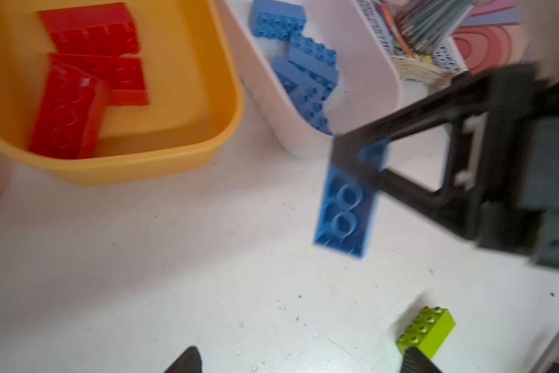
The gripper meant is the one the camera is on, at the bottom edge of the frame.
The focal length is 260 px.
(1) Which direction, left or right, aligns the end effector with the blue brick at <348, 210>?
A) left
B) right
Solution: B)
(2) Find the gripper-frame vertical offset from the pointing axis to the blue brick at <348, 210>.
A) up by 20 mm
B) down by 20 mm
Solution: A)
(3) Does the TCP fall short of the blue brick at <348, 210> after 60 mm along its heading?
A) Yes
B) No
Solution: A)
